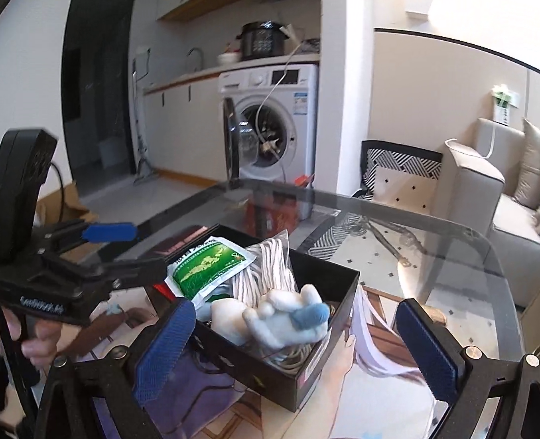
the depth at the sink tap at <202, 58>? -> approximately 77.5 in
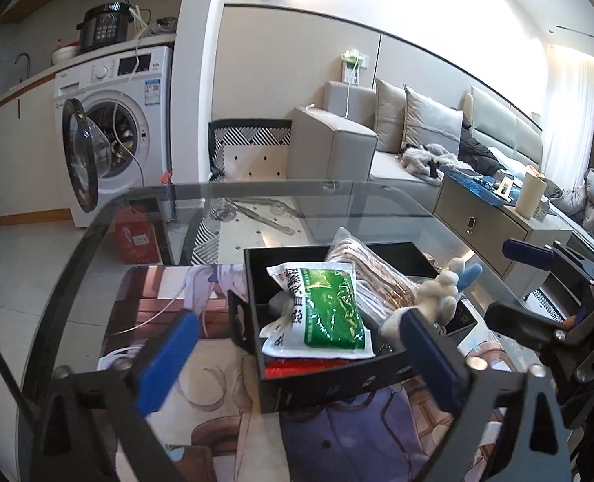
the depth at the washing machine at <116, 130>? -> approximately 31.3 in
